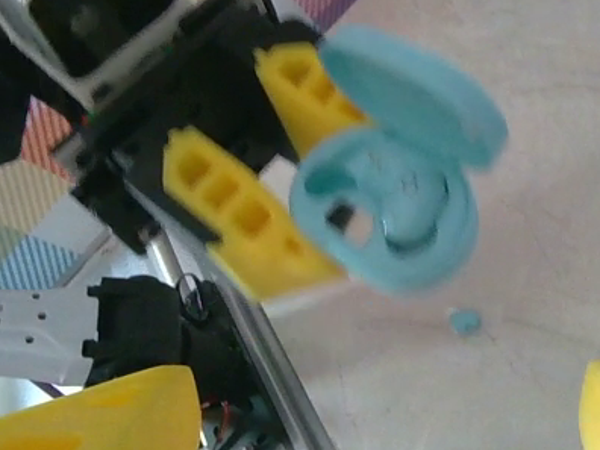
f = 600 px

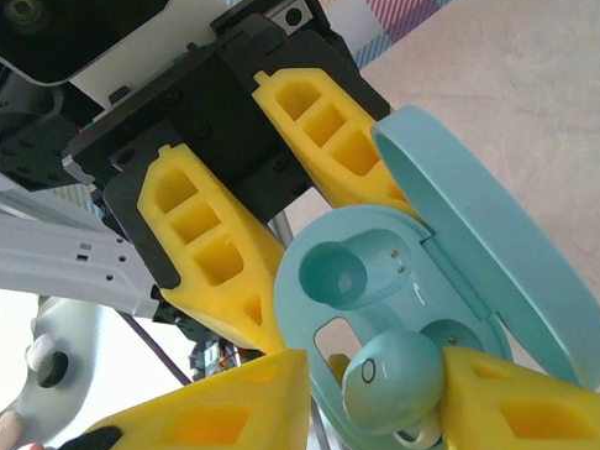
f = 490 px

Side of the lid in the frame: right.
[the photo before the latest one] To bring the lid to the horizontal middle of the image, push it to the left.
